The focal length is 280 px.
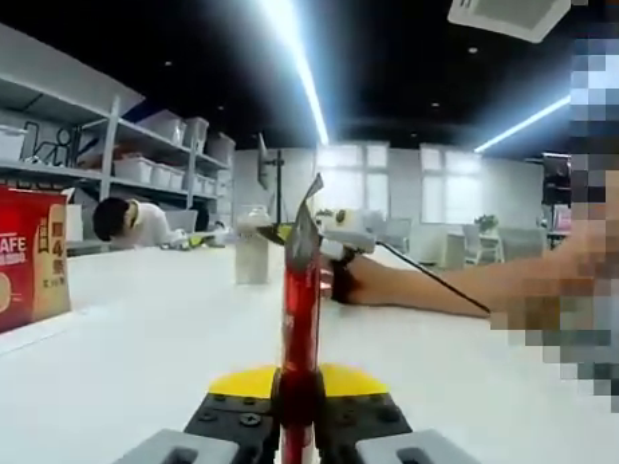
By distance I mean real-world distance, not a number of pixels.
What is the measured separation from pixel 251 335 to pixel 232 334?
2.2 centimetres

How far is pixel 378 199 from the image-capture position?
501.0cm

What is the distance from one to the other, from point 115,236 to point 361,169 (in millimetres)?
4436

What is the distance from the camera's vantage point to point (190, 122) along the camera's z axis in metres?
3.35

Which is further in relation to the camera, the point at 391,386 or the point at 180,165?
the point at 180,165

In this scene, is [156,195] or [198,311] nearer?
[198,311]

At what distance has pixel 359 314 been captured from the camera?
38.8 centimetres

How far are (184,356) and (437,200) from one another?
5.30 meters

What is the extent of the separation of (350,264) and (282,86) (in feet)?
11.29

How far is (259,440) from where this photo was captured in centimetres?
6.0

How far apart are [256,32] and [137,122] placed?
1.89 m

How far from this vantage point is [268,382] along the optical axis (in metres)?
0.09

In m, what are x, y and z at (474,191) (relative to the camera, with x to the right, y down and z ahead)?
(3.197, -0.796, 4.755)

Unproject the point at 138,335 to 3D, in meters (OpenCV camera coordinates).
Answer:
(-0.192, 0.117, 0.261)

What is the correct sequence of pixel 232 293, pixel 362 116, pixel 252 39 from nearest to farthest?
pixel 232 293 < pixel 252 39 < pixel 362 116

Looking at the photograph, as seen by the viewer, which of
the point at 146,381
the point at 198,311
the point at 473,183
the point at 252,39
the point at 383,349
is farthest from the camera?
the point at 473,183

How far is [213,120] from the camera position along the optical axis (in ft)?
13.67

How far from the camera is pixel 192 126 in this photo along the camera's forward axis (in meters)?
3.34

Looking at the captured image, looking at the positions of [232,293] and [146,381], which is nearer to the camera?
[146,381]

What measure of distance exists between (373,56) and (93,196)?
3.24m

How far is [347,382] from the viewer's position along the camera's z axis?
3.47 inches

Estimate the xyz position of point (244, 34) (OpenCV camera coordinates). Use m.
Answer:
(-0.606, -1.867, 2.143)

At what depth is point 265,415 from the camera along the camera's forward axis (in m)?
0.07
